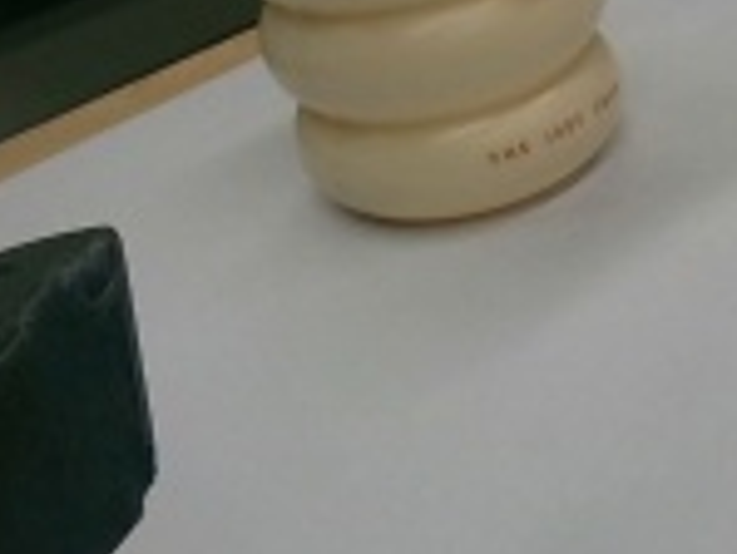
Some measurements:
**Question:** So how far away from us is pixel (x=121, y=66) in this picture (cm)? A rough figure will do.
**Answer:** Looks like 187 cm.

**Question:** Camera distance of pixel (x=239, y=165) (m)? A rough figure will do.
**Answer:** It's about 0.40 m away.

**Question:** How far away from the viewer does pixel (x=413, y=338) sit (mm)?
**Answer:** 273 mm from the camera.

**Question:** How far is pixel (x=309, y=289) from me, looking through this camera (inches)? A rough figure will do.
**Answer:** Estimated at 12 in.

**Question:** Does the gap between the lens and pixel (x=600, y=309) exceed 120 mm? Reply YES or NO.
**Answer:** YES

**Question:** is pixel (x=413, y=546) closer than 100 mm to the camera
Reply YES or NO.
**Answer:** NO

